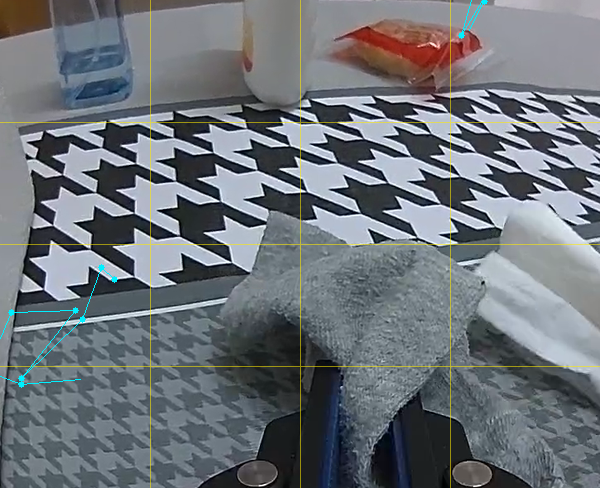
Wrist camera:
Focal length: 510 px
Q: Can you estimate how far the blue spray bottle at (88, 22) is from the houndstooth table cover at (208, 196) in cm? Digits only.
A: 12.2
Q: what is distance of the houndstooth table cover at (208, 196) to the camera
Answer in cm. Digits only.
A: 20.9
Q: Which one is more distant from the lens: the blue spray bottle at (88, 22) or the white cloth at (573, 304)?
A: blue spray bottle
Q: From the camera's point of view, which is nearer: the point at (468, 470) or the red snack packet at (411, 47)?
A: point at (468, 470)
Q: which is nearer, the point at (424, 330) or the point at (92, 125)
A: point at (424, 330)
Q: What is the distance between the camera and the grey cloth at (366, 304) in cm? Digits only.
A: 12.6
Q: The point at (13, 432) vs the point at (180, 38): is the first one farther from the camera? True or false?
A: False
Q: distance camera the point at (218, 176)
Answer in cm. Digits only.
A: 21.9
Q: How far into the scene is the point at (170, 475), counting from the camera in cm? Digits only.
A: 12.8
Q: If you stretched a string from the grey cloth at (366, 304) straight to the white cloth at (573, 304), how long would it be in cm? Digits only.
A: 7.6
